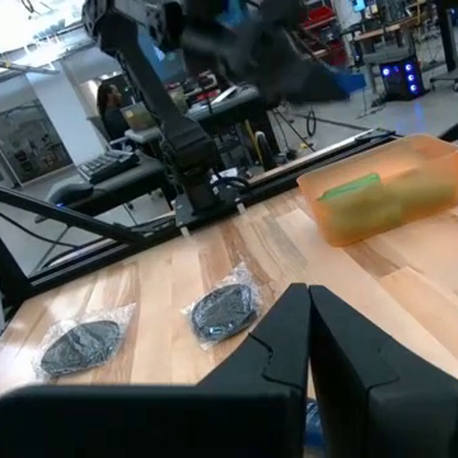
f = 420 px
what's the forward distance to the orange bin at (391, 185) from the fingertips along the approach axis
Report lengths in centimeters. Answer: about 36.7 cm
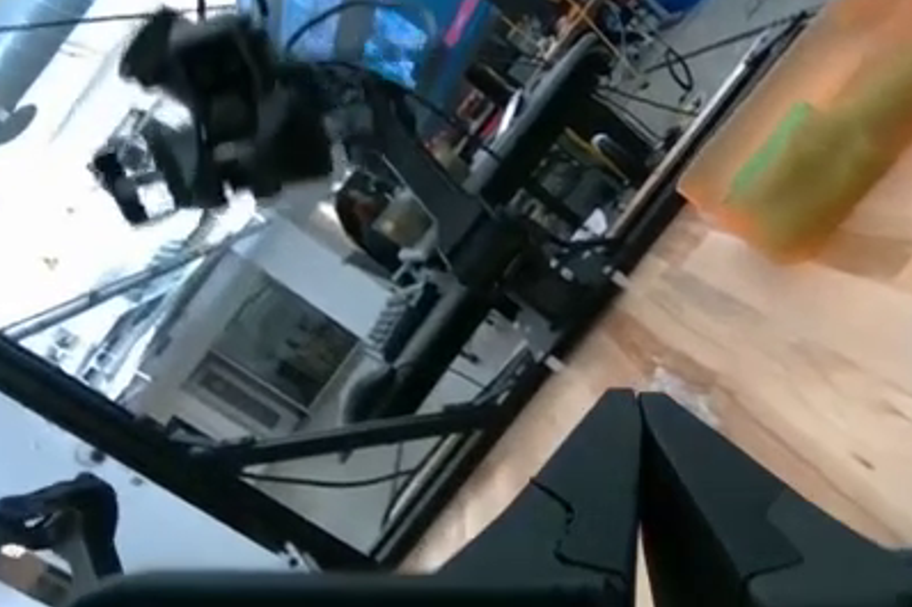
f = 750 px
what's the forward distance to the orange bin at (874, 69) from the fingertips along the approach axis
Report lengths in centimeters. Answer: about 37.1 cm
